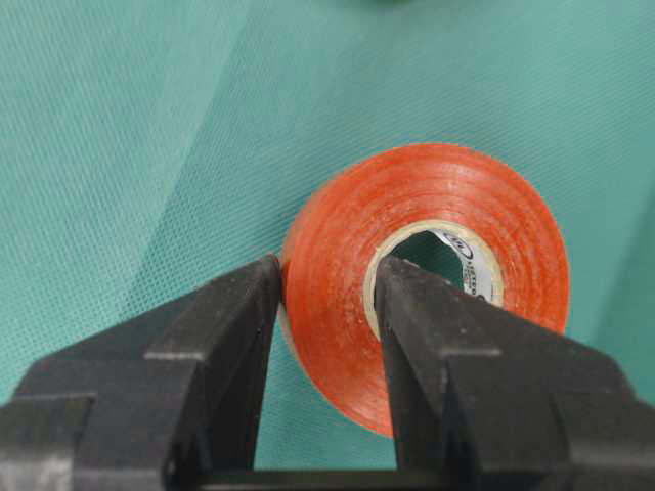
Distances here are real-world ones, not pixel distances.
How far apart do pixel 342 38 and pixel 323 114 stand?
0.070 feet

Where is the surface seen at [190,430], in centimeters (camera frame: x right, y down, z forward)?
(-1.7, 2.2, 8.5)

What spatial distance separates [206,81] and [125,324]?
90mm

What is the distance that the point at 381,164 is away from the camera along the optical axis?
0.158 metres

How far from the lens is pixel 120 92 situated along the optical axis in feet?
0.554

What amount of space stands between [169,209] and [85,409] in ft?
0.328

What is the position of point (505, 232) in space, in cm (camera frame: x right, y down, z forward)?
(4.5, -0.6, 16.5)

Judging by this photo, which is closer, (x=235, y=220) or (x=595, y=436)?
(x=595, y=436)

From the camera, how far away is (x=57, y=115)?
0.166 metres

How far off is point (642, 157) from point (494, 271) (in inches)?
3.11

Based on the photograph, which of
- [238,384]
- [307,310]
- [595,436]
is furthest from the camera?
[307,310]

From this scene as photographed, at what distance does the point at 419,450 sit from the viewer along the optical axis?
0.116 m

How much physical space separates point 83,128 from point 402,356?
0.099 metres

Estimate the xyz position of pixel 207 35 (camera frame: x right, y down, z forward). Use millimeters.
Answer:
(-30, -57, 173)

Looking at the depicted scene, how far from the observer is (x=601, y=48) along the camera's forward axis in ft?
0.663

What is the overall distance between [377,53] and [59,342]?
0.114m

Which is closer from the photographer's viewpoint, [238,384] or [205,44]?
[238,384]

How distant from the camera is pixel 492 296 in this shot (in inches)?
6.57

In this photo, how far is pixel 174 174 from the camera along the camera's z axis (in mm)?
173

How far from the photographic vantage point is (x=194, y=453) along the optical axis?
8.7 cm

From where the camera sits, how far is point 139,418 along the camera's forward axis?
78mm

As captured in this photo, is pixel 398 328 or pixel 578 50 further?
pixel 578 50

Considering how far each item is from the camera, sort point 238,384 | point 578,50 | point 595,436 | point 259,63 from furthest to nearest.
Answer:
point 578,50 > point 259,63 > point 238,384 > point 595,436
